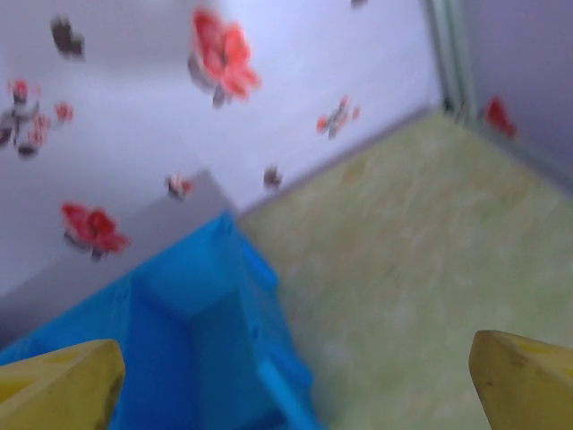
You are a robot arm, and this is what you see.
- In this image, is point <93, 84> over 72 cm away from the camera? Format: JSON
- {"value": false}
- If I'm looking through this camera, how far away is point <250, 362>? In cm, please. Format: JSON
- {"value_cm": 39.2}
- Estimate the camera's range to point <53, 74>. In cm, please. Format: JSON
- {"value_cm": 41.3}
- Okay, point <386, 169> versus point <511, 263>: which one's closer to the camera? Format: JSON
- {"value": "point <511, 263>"}
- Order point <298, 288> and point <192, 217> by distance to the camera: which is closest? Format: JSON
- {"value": "point <298, 288>"}
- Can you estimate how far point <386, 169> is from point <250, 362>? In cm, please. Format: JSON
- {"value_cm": 31.1}
